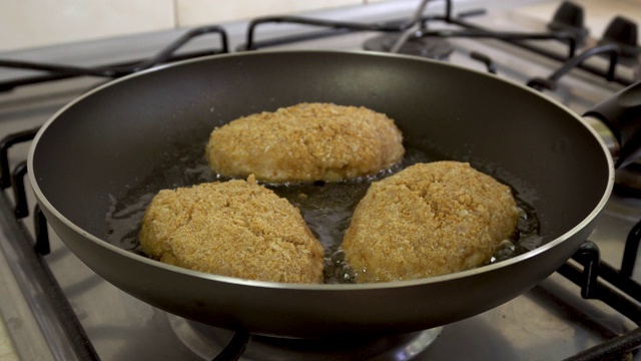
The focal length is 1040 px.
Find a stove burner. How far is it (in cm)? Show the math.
Location: (413, 46)
Opposite edges: (365, 42), (453, 50)
Size in pixels = √((453 - 365)² + (50 - 42)²) = 88 px
True size ≈ 6.4 cm
Depth = focal length × true size / size in pixels = 1040 × 6.4 / 88 = 75.6 cm
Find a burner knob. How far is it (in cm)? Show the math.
Location: (622, 36)
Opposite edges: (611, 21), (636, 55)
Size in pixels = √((636 - 611)² + (55 - 21)²) = 42 px
True size ≈ 3.2 cm
Depth = focal length × true size / size in pixels = 1040 × 3.2 / 42 = 79.2 cm
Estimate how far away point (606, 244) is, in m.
0.58
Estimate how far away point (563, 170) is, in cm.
57.7
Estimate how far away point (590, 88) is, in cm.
74.4
